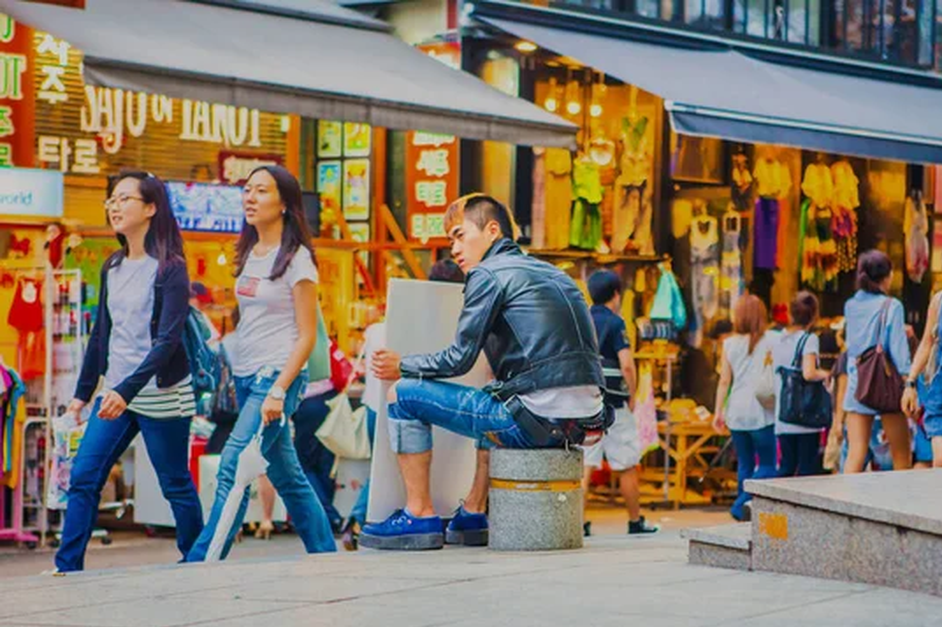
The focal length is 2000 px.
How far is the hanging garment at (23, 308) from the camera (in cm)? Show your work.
Opposite edges: (26, 277), (25, 333)
True span: about 35.7 cm
Span in pixels = sqrt((26 - 25)^2 + (333 - 277)^2) = 56 px
Distance = focal length * true span / span in pixels = 2000 * 35.7 / 56 = 1275.0 cm
